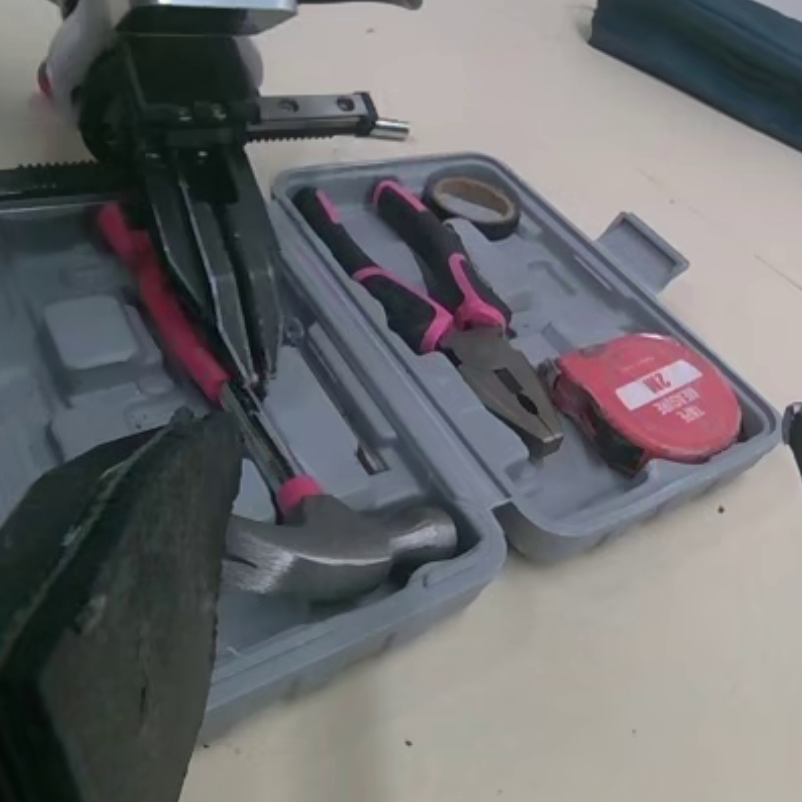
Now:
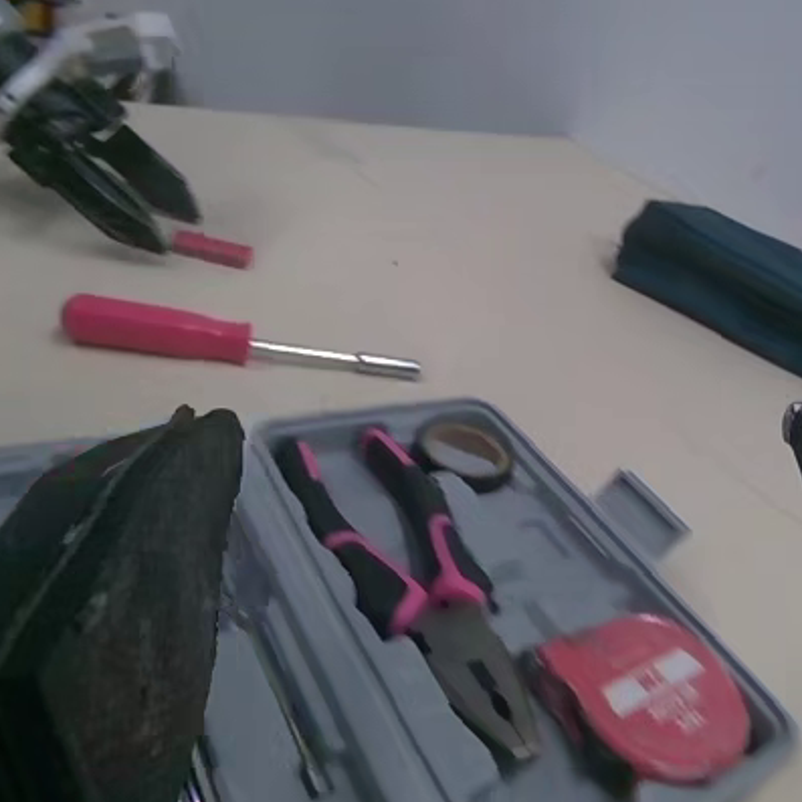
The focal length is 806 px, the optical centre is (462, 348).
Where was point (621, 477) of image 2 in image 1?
[624, 219]
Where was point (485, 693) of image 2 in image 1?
[513, 395]
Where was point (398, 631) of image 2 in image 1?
[431, 347]
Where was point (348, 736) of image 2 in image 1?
[398, 427]
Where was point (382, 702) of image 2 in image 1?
[426, 402]
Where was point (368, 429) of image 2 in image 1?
[381, 180]
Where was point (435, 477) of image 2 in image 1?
[449, 223]
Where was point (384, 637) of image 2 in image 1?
[419, 352]
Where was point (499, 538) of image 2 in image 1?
[510, 275]
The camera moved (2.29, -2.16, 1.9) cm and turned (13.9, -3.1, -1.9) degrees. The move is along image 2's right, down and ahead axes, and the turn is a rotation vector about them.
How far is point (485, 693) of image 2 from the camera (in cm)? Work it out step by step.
Same point in image 1: (513, 395)
Lens distortion: small
Corrected for the turn = (513, 395) rotated by (-13.9, 3.1, 1.9) degrees = (555, 601)
Shift in y = 601 - 693 = -92 px
Pixels from centre = 601 - 348 = 253 px
Depth = (focal length * move down - pixels from centre * move ahead) / shift = (806 * (-2.16) - 253 * 1.9) / (-92) = (-1740.96 - 480.7) / (-92) = -2221.66 / (-92) = 24.1 cm
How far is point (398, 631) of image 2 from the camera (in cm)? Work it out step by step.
Same point in image 1: (431, 347)
Lens distortion: small
Corrected for the turn = (431, 347) rotated by (-13.9, 3.1, 1.9) degrees = (471, 546)
Shift in y = 546 - 631 = -85 px
Pixels from centre = 546 - 348 = 198 px
Depth = (focal length * move down - pixels from centre * move ahead) / shift = (806 * (-2.16) - 198 * 1.9) / (-85) = (-1740.96 - 376.2) / (-85) = -2117.16 / (-85) = 24.9 cm
